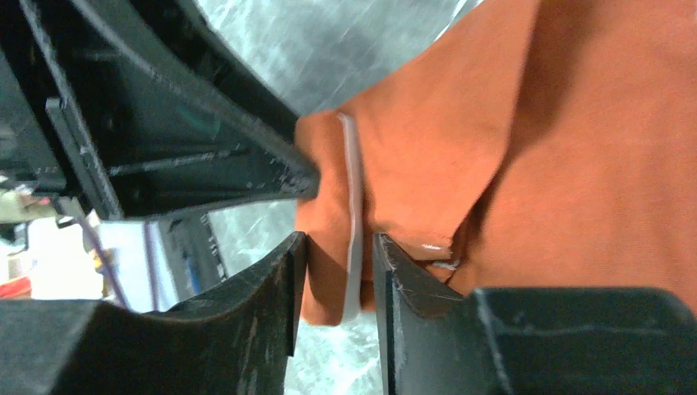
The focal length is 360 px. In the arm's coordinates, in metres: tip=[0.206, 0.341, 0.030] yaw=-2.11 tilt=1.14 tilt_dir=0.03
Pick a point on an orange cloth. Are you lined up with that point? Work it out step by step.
Orange cloth: at (528, 133)
Spot straight below the gripper: (341, 240)
Offset right in the picture ≈ 0.071 m
Offset up in the picture ≈ 0.037 m
Picture right, in the arm's axes = (cos(yaw), sin(yaw)) = (cos(-2.11), sin(-2.11)) = (-0.513, -0.858)
Picture up, in the arm's axes = (-sin(yaw), cos(yaw)) = (0.858, -0.513)
Move = offset right * picture right + offset up * picture up = 0.071 * (-0.513, -0.858) + 0.037 * (0.858, -0.513) = (-0.005, -0.080) m
Goal = tip + move = (0.206, 0.341) + (-0.005, -0.080) = (0.201, 0.261) m
Distance to move = sqrt((-0.005)^2 + (-0.080)^2) = 0.080 m
Lined up (within 0.02 m)? 0.080 >= 0.02, so no
